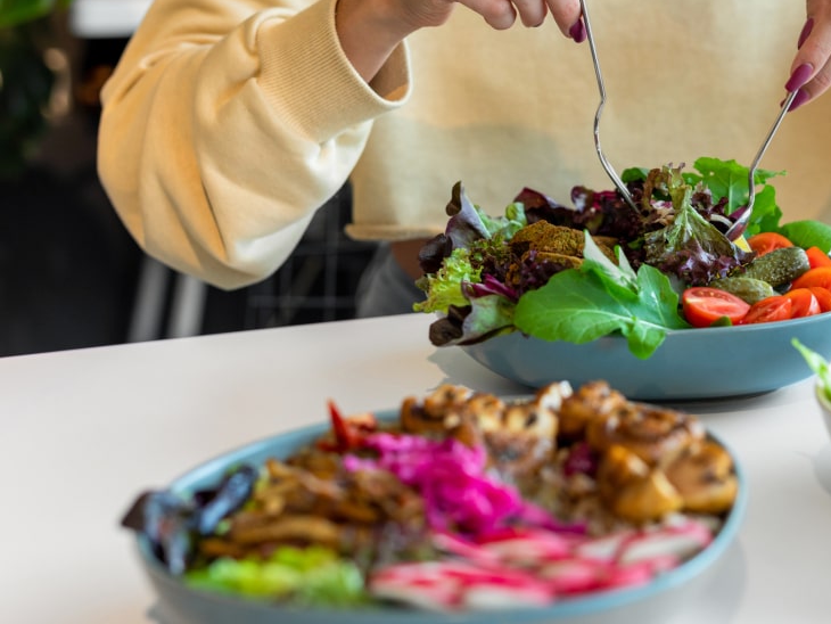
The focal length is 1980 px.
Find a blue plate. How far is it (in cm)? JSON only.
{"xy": [684, 355], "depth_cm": 92.3}
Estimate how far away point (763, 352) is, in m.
0.928
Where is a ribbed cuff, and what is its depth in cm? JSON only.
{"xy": [323, 73], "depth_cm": 111.7}
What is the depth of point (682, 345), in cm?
91.9
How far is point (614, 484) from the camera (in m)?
0.751
